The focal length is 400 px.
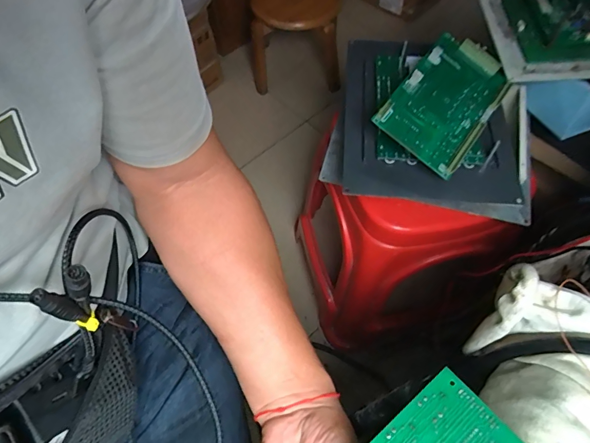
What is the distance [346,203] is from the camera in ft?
2.104

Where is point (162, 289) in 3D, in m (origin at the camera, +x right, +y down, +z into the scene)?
(-0.126, 0.064, 0.378)

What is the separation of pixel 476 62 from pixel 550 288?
36.1 cm

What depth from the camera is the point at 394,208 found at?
0.586 m

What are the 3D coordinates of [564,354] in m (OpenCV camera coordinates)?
(0.196, 0.097, 0.293)

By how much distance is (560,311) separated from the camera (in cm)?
30.1

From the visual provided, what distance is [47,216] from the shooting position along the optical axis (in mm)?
222

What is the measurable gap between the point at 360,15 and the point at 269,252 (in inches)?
55.44

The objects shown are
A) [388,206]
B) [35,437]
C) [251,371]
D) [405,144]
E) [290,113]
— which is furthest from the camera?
[290,113]

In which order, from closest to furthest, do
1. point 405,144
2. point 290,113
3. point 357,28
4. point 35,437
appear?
point 35,437
point 405,144
point 290,113
point 357,28

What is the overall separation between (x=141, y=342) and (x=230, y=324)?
3.99 inches

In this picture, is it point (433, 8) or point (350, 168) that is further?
point (433, 8)

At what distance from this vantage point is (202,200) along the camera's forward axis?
31.2cm

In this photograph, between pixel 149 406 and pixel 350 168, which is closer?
pixel 149 406

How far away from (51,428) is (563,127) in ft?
2.429

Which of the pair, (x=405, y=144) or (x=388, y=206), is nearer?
(x=405, y=144)

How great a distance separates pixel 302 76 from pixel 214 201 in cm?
111.2

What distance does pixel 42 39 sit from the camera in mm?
168

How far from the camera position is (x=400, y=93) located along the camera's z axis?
19.98 inches

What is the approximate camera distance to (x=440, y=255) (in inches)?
24.74

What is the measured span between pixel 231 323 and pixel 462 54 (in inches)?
18.75

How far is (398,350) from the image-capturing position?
81.8cm

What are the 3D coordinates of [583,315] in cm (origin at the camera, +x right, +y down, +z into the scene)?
(20.9, 6.8, 29.2)
